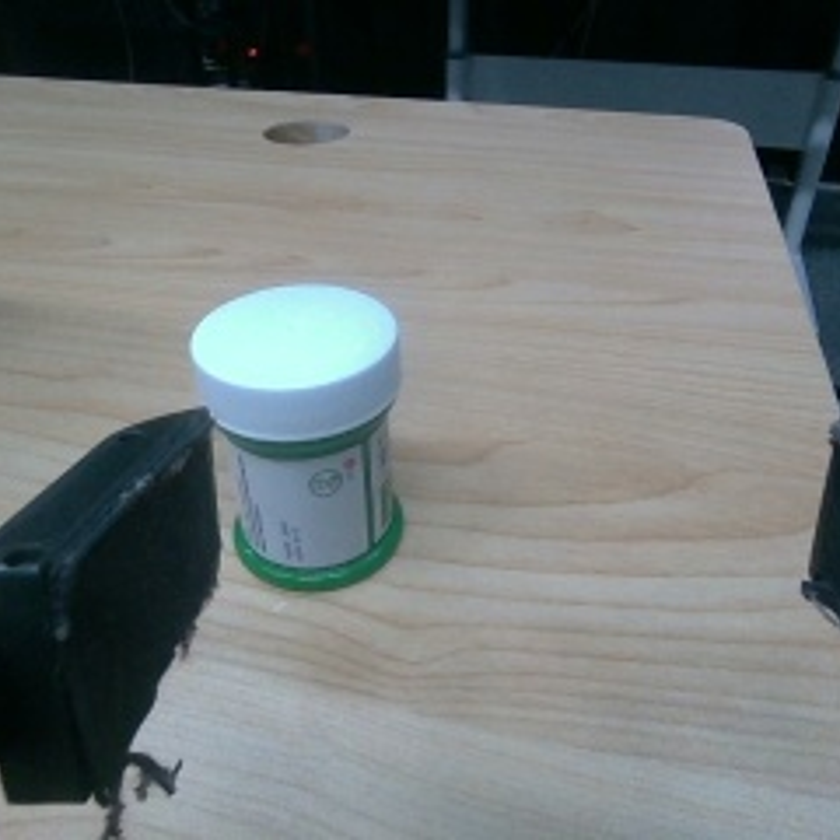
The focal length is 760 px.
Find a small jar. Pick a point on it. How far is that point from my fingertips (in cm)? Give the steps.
Where the fingertips would meet: at (499, 477), depth ≈ 11.2 cm
Small jar: at (295, 348), depth ≈ 14.2 cm
Forward = object depth - fingertip depth = 14.2 - 11.2 = 3.0 cm
Right of the fingertips ≈ -3.6 cm
Down from the fingertips ≈ -2.2 cm
Distance = √(forward² + right² + down²) = √(3.0² + (-3.6)² + (-2.2)²) = 5.2 cm
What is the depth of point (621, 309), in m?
0.263
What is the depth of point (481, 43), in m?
1.829
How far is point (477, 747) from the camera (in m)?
0.134
